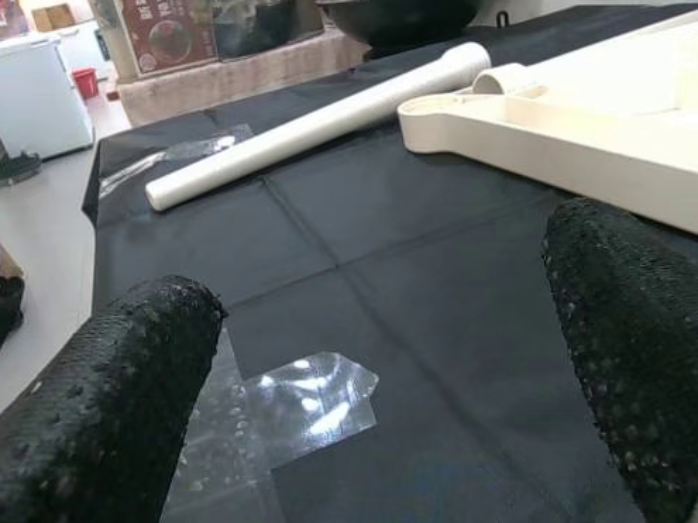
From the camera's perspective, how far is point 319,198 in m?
0.453

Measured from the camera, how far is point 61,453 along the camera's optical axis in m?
0.060

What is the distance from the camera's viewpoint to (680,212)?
0.973 feet

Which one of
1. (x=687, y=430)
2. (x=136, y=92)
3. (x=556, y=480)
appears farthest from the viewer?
(x=136, y=92)

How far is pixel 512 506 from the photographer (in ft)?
0.624

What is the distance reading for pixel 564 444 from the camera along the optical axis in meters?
0.207

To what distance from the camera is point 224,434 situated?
24.5 cm

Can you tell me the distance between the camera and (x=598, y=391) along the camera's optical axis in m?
0.081

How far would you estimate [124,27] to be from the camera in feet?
3.958

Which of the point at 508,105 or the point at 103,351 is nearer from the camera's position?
the point at 103,351

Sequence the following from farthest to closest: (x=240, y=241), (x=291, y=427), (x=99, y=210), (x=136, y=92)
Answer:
1. (x=136, y=92)
2. (x=99, y=210)
3. (x=240, y=241)
4. (x=291, y=427)

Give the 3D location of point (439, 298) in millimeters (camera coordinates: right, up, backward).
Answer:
(48, -19, -304)

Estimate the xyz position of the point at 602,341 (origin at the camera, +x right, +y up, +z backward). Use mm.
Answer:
(35, -11, -79)

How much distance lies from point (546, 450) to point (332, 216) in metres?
0.249

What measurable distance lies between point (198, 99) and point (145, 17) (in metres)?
0.197

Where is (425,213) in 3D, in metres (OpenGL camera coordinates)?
(0.052, 0.033, -0.392)

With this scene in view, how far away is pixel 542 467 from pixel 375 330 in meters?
0.110

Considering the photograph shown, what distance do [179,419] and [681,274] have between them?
71 mm

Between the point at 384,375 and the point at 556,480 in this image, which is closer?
the point at 556,480

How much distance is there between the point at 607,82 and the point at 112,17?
3.613 feet

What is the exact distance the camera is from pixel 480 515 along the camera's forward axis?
0.622 feet

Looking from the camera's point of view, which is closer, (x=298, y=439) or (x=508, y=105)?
(x=298, y=439)

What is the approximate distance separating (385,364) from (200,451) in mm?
88
